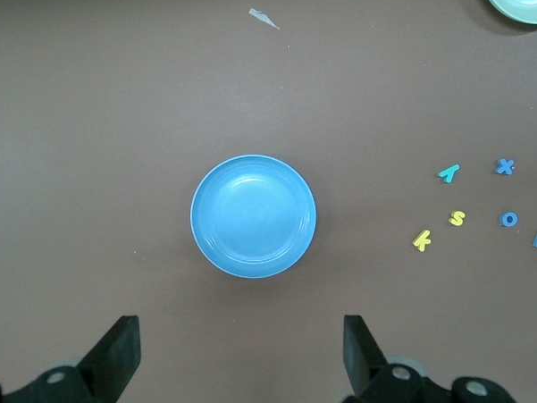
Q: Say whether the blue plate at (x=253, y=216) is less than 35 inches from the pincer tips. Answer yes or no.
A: Yes.
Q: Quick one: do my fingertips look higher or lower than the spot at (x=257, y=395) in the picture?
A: Higher.
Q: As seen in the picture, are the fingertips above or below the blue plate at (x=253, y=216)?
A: Below.
